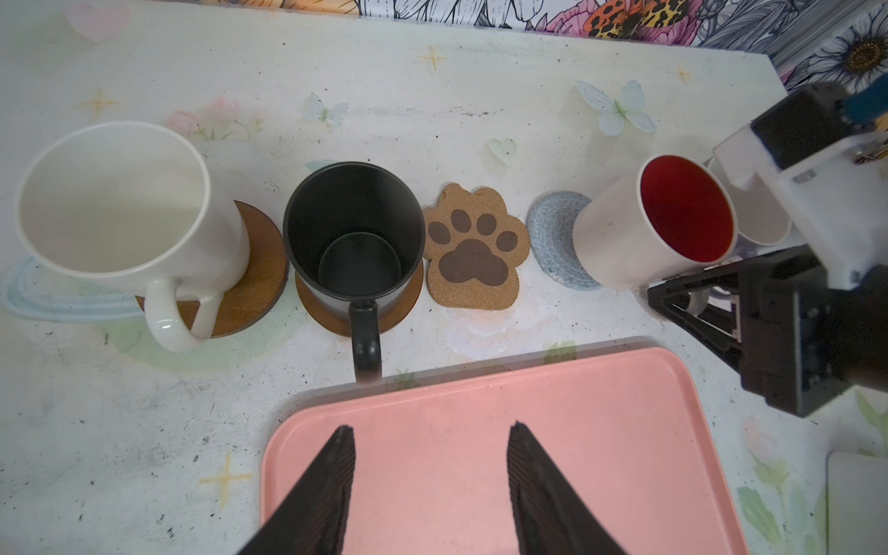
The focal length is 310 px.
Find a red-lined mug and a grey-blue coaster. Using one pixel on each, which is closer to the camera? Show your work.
Red-lined mug: pixel (611, 241), depth ≈ 24.3 cm
Grey-blue coaster: pixel (553, 234), depth ≈ 32.4 cm
Compare the depths: 24.3 < 32.4
Closer: red-lined mug
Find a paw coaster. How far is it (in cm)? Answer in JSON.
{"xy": [472, 250], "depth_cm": 30.0}
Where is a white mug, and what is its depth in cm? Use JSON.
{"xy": [114, 202], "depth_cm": 18.5}
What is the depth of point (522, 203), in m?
0.335
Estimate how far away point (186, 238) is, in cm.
15.1
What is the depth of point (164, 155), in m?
0.181
